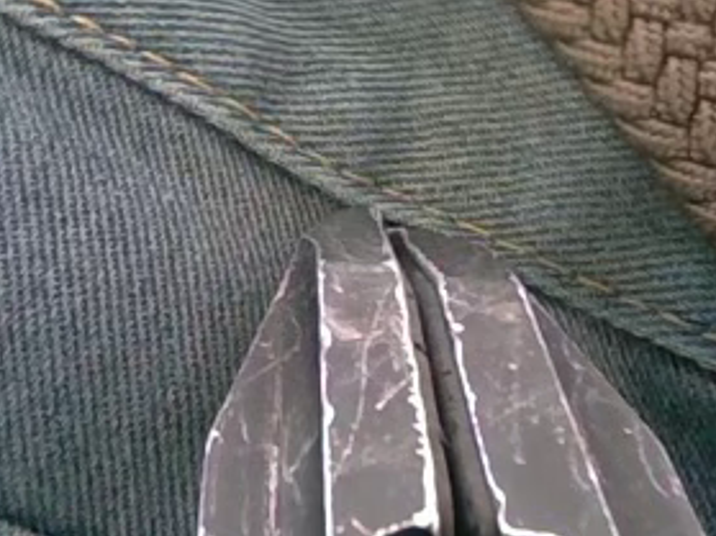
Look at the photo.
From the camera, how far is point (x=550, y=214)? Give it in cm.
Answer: 10.2 cm
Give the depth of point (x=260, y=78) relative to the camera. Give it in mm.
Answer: 103 mm
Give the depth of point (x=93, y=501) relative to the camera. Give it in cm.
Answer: 9.2 cm
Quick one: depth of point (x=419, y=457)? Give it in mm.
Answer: 65 mm
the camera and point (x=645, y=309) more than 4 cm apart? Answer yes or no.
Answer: Yes
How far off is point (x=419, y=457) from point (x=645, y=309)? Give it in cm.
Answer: 4.4 cm
